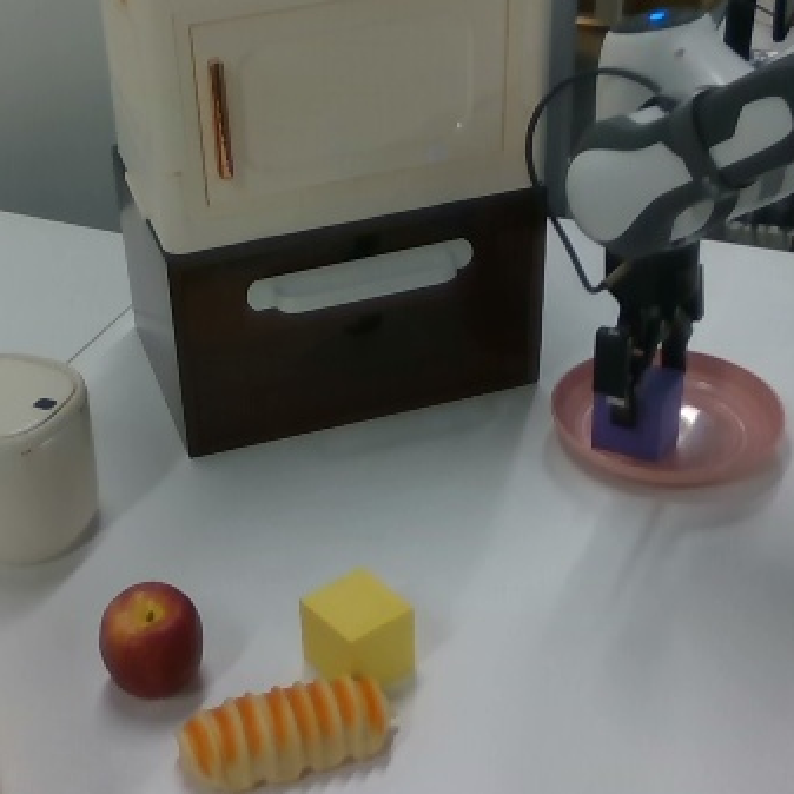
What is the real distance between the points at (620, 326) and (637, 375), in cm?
4.8
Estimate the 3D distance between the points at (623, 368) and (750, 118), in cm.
33.5
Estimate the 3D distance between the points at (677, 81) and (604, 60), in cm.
6.1
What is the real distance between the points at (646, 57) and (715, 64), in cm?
4.9
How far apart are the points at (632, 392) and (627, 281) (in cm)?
9.7
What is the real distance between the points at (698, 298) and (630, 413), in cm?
12.6
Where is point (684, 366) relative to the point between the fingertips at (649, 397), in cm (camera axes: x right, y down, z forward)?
3.6, -2.7, 1.4
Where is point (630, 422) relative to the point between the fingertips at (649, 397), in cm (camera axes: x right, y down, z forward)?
-2.7, 2.1, -3.6
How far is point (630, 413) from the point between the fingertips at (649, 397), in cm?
5.1
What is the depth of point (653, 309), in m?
1.194
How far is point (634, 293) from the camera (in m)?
1.174
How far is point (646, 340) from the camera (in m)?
1.200
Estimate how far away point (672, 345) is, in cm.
127.6
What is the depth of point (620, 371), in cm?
117.9
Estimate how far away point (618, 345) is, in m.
1.171
